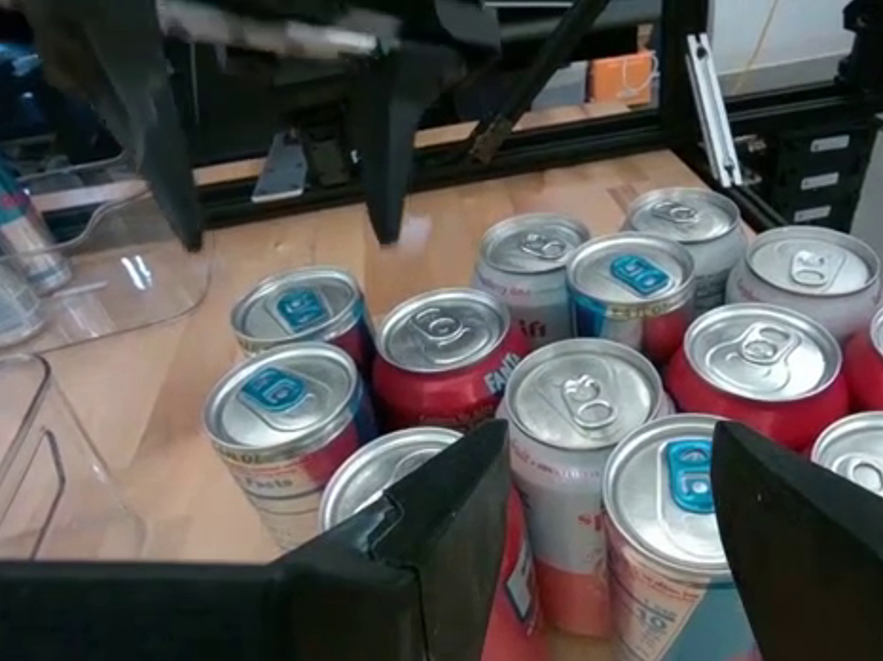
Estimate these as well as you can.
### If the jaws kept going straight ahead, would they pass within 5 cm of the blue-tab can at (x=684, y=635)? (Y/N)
N.

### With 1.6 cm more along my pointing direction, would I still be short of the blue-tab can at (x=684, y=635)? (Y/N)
Y.

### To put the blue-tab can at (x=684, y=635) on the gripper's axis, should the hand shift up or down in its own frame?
Down.

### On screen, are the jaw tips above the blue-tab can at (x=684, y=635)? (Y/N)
Y.

